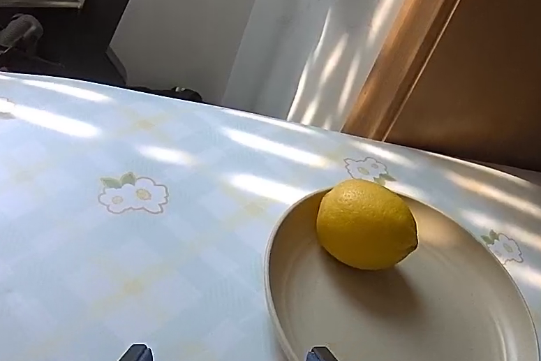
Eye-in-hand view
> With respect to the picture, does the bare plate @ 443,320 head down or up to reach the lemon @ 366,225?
up
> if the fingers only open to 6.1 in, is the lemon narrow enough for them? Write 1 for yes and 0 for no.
1
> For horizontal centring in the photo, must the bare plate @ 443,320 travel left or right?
left
